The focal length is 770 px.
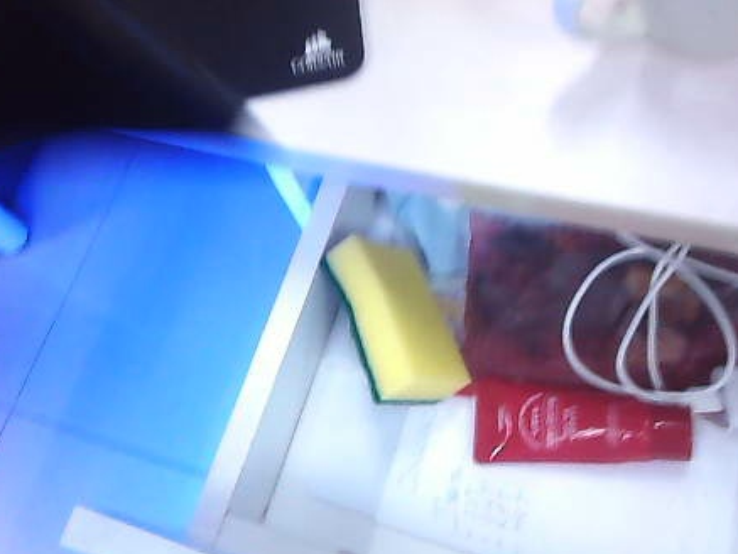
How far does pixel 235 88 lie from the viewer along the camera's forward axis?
42.0 cm

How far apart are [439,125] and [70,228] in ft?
3.611

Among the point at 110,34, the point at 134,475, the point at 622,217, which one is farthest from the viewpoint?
the point at 134,475

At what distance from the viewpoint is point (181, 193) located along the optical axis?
4.325 ft

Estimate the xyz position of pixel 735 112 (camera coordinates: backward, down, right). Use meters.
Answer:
(-0.360, -0.075, 0.167)

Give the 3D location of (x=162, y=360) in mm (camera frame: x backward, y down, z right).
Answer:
(-1199, 132, -326)

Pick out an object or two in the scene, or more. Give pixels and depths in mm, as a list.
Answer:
- dark reddish pouch [532, 296]: 482 mm
- open white shallow drawer [265, 397]: 455 mm
- flat red plastic packet [581, 423]: 455 mm

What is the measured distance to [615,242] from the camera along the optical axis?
0.472 m

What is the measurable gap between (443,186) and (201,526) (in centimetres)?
23.2

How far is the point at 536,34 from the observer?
39.9 cm

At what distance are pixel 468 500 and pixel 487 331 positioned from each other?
0.105 meters

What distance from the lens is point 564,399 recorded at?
463mm

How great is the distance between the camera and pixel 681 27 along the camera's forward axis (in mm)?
351

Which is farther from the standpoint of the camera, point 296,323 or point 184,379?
point 184,379

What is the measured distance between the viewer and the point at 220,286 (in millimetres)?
1232

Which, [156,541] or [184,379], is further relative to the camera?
[184,379]

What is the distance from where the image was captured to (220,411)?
3.766ft

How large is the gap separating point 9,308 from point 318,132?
1.080 metres
